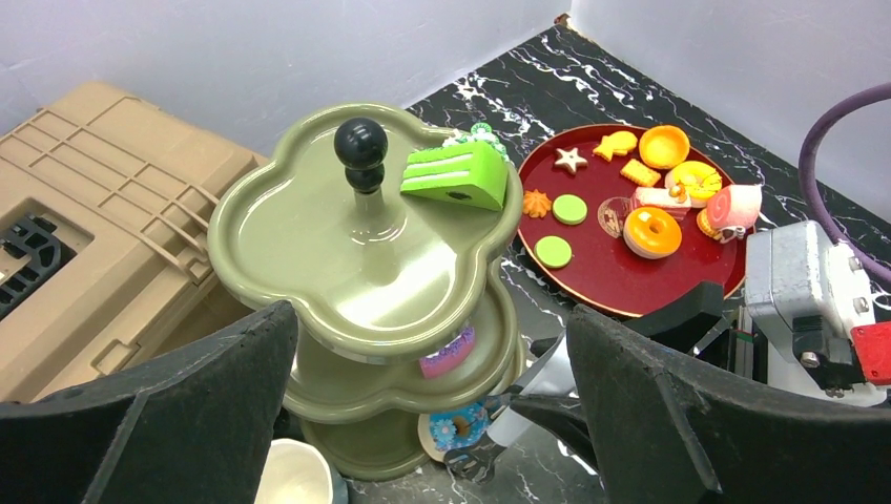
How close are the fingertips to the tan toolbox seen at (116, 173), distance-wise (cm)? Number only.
34.7

